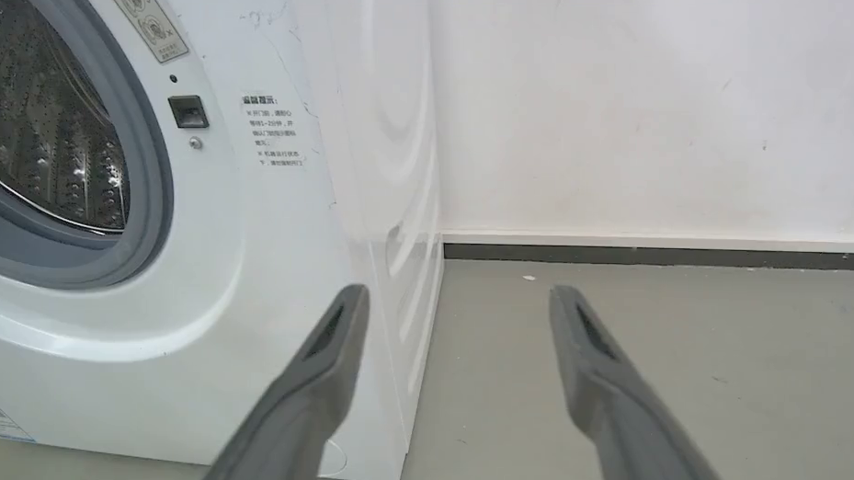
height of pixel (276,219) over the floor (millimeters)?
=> ~409 millimeters
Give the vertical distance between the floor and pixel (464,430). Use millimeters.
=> ~0 millimeters
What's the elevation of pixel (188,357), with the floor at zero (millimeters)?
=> ~251 millimeters
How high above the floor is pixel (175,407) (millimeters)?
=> ~161 millimeters
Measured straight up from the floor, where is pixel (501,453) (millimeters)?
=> ~0 millimeters
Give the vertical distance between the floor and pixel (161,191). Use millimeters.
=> ~421 millimeters
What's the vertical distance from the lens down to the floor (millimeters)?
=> ~577 millimeters
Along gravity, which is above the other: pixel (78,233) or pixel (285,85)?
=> pixel (285,85)
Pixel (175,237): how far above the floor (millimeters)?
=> ~376 millimeters
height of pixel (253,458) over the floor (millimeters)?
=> ~515 millimeters
